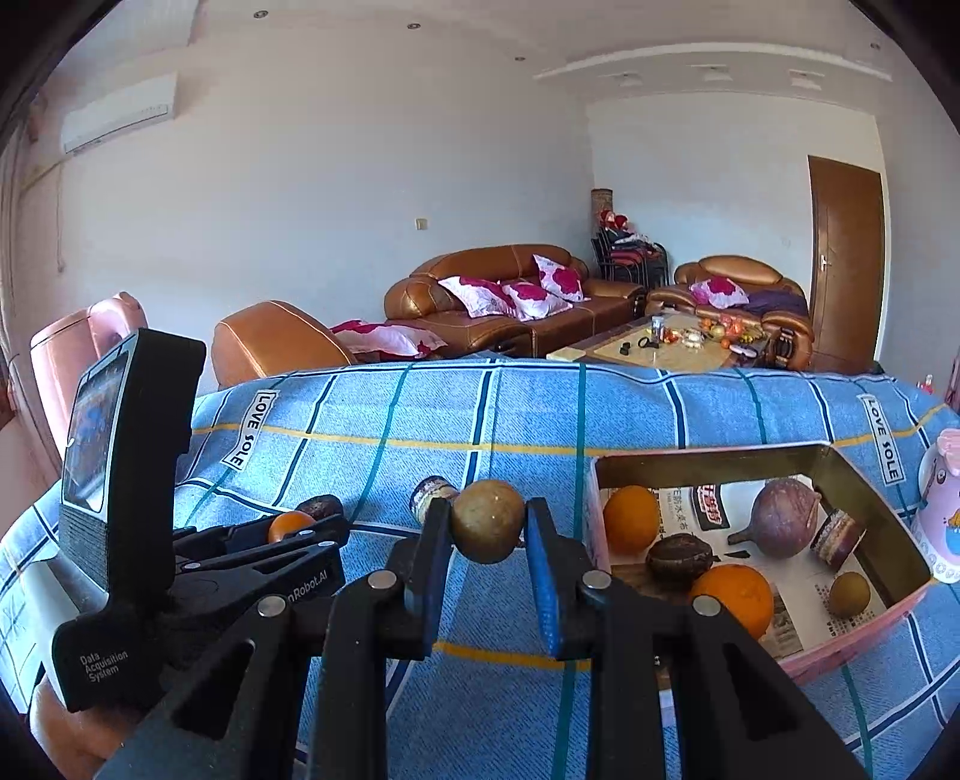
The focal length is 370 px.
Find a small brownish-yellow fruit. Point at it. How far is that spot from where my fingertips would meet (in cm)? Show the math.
Where the fingertips would meet: at (487, 514), depth ~ 12.9 cm
Small brownish-yellow fruit: at (488, 513), depth ~ 10.8 cm
Forward = object depth - fingertip depth = 10.8 - 12.9 = -2.1 cm
Right of the fingertips ~ 0.0 cm
Down from the fingertips ~ -0.6 cm
Total distance = sqrt(forward**2 + right**2 + down**2) = sqrt((-2.1)**2 + 0.0**2 + (-0.6)**2) = 2.2 cm
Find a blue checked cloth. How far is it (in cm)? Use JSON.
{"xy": [488, 708], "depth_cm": 12.2}
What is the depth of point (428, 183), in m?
2.346
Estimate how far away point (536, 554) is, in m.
0.094
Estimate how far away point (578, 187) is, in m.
3.446
